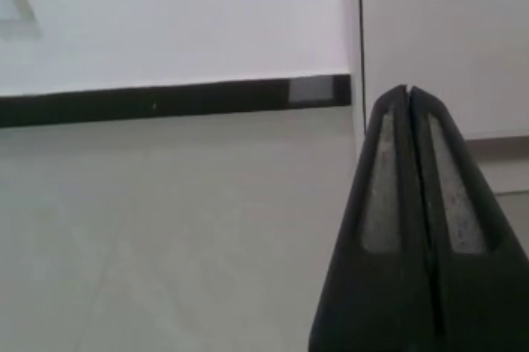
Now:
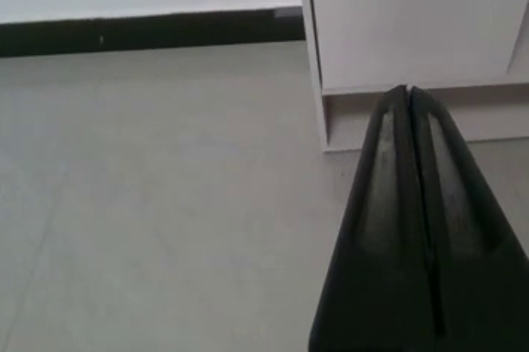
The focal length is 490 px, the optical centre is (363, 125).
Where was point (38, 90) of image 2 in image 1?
[96, 151]
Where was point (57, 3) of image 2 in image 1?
[120, 73]
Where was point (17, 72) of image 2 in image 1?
[77, 136]
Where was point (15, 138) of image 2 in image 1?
[75, 194]
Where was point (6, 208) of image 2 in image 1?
[67, 259]
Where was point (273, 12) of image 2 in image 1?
[310, 80]
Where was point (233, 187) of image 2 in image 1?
[279, 238]
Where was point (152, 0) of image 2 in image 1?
[205, 69]
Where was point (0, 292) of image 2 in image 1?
[61, 337]
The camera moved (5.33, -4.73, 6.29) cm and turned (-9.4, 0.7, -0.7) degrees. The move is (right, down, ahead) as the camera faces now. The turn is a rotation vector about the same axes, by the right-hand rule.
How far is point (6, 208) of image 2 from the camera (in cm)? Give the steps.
In image 1: (67, 259)
Lens distortion: small
Corrected for the turn = (67, 259) rotated by (9.4, -0.7, 0.7) degrees = (67, 173)
Disparity in x = 67 - 6 = 61 px
Pixels from centre = 67 - 363 = -296 px
Depth = (focal length * move right - pixels from centre * move ahead) / disparity = (490 * 5.33 - (-296) * 6.29) / 61 = (2611.7 - (-1861.84)) / 61 = 4473.54 / 61 = 73.3 cm
